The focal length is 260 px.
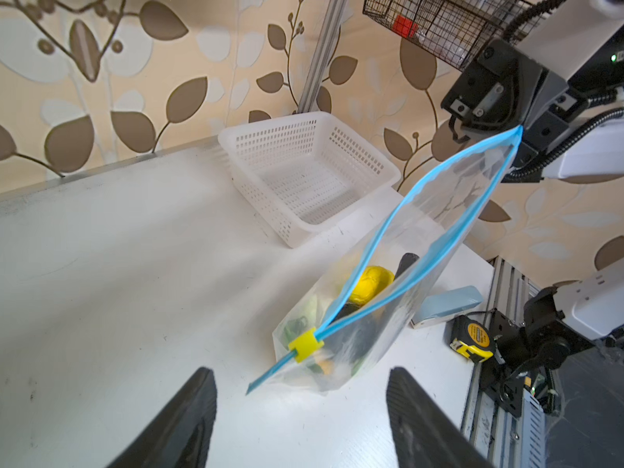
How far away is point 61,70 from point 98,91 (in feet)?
0.171

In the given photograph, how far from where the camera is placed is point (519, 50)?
0.226 meters

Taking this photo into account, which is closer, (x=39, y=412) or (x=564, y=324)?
(x=39, y=412)

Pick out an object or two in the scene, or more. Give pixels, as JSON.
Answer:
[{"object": "slider", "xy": [305, 344]}]

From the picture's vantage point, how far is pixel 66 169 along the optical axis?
0.439 meters

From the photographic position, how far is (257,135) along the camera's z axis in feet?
1.759

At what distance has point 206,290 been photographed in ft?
1.287

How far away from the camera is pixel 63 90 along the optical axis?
1.226 feet

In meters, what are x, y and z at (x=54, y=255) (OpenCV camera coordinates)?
(-0.358, 0.028, 0.347)

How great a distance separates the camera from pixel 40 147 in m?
0.392

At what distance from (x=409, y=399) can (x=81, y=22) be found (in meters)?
0.543

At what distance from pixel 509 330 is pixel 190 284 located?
61.6cm

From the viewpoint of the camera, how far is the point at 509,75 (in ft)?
0.745

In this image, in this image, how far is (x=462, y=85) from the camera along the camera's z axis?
25.8 cm

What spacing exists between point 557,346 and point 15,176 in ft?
2.883

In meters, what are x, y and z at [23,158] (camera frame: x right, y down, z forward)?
(-0.445, -0.110, 0.383)

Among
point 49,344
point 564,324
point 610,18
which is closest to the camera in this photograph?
point 610,18

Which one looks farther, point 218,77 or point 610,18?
point 218,77
